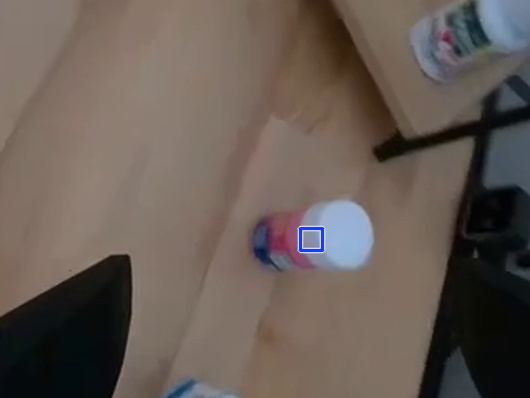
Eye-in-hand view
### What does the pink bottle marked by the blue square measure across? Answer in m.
My estimate is 0.036m.

